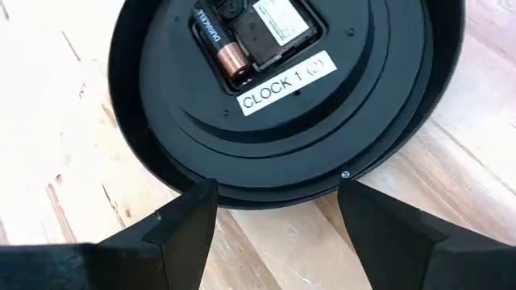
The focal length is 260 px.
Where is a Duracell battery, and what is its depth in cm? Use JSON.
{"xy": [222, 43], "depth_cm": 15.1}
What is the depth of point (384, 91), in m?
0.140
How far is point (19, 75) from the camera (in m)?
0.275
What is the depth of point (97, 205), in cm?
20.9
